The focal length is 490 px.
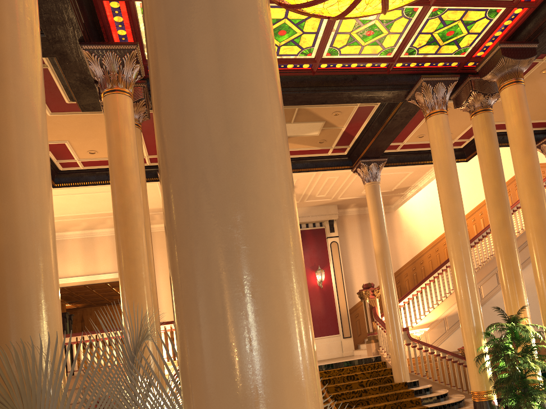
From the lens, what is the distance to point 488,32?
7.56 metres

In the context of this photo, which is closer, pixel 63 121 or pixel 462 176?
pixel 63 121

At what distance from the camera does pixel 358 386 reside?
9.76 m

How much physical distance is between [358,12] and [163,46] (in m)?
5.46

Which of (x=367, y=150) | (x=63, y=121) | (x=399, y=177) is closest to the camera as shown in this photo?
(x=63, y=121)

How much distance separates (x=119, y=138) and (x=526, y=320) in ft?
20.9

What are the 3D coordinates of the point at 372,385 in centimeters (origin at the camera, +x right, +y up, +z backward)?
(217, -382, -981)

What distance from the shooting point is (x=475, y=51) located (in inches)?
313

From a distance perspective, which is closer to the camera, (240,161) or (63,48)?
(240,161)

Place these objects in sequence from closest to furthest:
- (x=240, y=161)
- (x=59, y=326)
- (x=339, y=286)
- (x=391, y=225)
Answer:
(x=240, y=161) < (x=59, y=326) < (x=339, y=286) < (x=391, y=225)

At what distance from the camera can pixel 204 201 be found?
3.86ft

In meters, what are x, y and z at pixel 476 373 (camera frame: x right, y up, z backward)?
(3.08, -2.50, -6.81)

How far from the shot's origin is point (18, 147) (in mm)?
2037

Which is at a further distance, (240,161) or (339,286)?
(339,286)

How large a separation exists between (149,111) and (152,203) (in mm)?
5936

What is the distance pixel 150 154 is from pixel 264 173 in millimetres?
9402

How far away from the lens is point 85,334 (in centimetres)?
1049

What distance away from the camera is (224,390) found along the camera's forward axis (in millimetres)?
1047

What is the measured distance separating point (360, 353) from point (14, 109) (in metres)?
13.2

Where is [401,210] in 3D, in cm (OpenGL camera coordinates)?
(439, -20, -1657)

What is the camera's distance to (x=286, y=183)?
4.17ft

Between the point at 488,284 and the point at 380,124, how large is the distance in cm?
553

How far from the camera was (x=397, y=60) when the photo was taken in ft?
26.2
